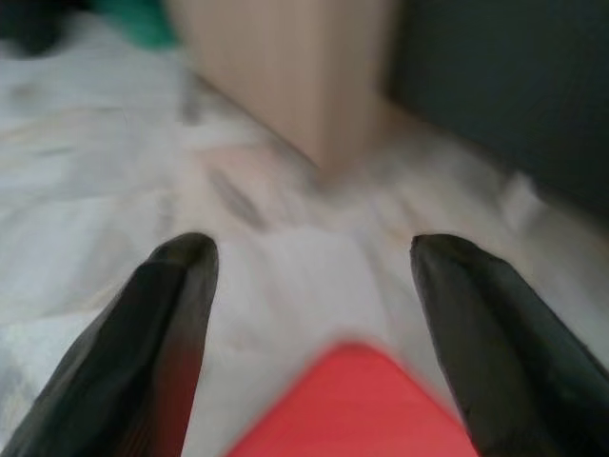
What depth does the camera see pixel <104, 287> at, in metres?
0.885 m, roughly.
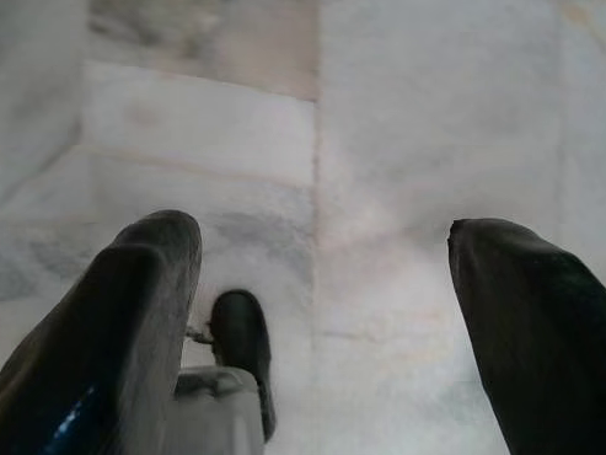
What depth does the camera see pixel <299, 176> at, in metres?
0.655 m, roughly.
